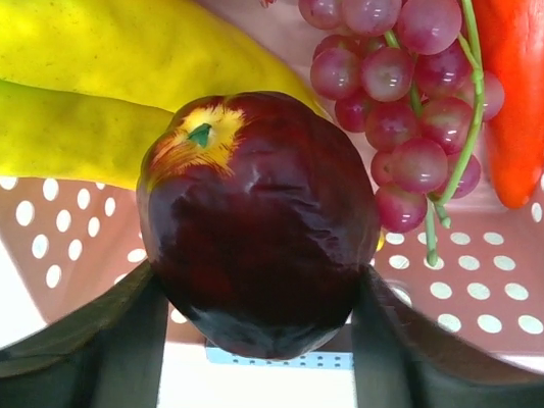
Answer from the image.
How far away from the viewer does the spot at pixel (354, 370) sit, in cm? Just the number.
12.0
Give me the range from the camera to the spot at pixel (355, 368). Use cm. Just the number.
12.0
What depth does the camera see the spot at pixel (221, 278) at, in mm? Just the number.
105
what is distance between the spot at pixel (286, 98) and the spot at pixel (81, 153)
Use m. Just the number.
0.064
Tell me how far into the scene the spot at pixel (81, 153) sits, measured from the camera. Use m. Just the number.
0.131
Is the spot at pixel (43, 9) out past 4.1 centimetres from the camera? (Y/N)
Y
